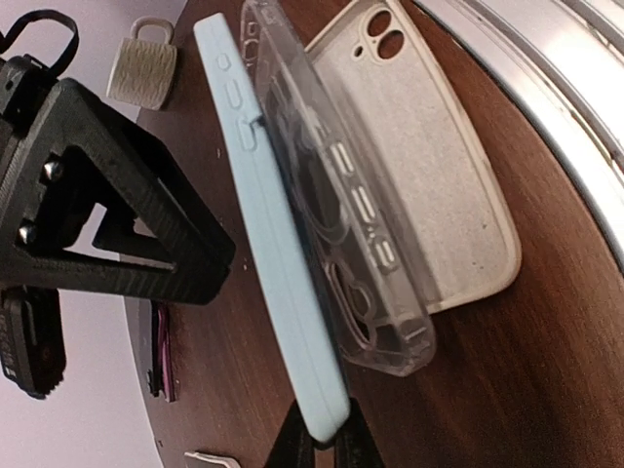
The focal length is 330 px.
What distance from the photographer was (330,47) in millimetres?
156

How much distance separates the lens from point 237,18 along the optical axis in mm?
255

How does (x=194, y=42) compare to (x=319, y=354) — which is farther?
(x=194, y=42)

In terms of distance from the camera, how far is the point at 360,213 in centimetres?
10.0

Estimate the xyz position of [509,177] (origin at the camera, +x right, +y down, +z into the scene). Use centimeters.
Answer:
(6.6, -2.3, 10.1)

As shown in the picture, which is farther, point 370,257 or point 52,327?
point 52,327

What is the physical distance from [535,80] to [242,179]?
0.345ft

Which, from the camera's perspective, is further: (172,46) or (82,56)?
(82,56)

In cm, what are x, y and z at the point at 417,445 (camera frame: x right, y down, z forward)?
(4.3, 8.9, 12.3)

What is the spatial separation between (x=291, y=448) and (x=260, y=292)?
0.150 m

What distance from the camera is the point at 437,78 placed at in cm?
11.6

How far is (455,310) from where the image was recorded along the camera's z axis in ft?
0.380

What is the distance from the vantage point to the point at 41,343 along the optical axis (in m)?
0.113

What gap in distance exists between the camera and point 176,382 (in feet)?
1.153

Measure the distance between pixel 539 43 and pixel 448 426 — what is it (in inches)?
6.02

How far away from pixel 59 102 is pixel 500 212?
141 millimetres

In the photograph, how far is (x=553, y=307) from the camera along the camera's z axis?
0.089 metres
